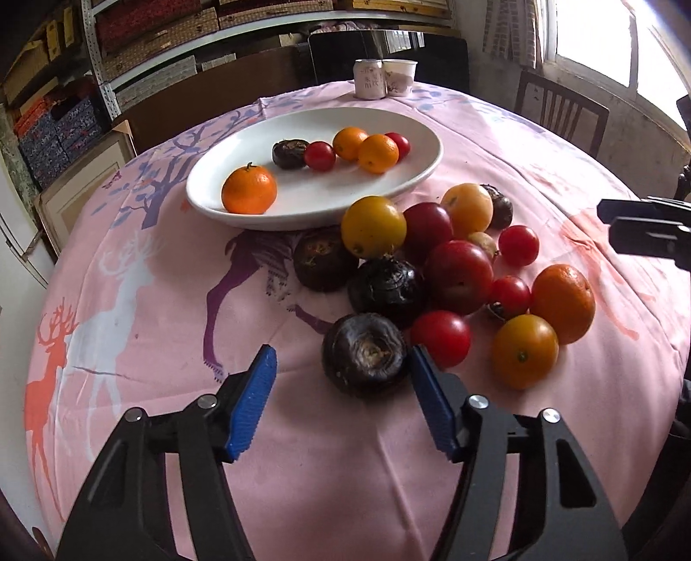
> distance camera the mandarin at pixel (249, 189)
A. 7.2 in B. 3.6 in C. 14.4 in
A.
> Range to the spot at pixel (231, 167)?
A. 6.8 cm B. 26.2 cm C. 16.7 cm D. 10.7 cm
B.
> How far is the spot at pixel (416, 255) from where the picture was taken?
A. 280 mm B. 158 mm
B.
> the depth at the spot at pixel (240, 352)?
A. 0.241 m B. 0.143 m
B.
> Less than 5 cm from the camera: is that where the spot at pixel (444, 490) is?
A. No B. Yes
A.
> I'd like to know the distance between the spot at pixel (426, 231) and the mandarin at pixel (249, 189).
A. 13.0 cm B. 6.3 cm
A.
